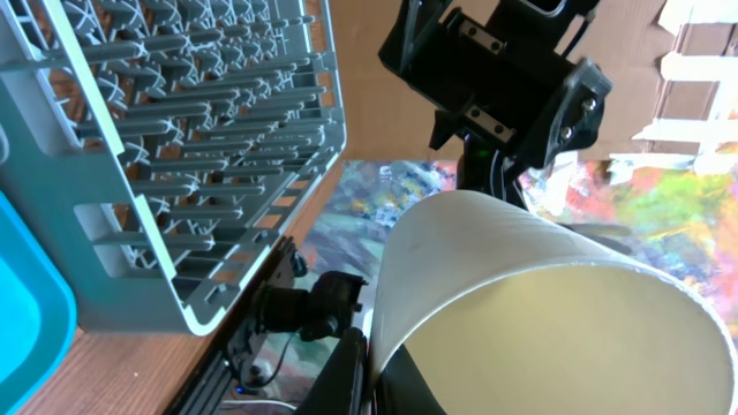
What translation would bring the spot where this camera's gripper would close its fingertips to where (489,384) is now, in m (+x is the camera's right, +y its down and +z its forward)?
(0.039, 0.023, 0.024)

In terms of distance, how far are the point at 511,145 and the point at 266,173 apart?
0.306 meters

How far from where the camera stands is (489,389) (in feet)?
0.390

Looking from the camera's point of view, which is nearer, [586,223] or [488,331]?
[488,331]

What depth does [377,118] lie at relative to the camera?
0.933 metres

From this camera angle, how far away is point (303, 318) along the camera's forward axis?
1.652 feet

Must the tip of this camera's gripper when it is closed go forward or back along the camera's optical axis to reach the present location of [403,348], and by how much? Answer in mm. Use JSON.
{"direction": "back", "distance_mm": 18}

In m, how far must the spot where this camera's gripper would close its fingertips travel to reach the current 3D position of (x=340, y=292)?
0.420

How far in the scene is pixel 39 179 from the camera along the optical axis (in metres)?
0.237

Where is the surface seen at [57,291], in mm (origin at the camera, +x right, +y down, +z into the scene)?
(-230, 60, 273)

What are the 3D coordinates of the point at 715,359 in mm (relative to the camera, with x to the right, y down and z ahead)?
(78, 34, 84)

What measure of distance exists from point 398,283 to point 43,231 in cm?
28.9

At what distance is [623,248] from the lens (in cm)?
98.3

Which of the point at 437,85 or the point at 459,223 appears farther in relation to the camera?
the point at 437,85

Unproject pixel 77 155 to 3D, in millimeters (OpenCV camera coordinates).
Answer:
(-178, -33, 226)

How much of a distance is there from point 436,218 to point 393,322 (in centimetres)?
4.5

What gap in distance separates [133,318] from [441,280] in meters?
0.304

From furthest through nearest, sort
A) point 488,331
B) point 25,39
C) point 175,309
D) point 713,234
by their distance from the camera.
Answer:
point 713,234, point 175,309, point 25,39, point 488,331

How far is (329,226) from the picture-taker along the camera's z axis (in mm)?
1157

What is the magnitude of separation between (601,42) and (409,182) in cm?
52.5

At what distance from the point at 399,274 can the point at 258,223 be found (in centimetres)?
43.2

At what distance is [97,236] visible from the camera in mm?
260

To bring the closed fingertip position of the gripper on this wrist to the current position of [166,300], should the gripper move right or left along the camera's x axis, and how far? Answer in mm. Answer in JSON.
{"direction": "left", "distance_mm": 150}

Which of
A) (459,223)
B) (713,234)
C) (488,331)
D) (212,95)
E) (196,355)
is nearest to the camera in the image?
(459,223)

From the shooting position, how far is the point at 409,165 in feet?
3.240

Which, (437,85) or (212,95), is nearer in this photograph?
(437,85)

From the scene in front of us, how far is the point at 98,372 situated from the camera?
0.322m
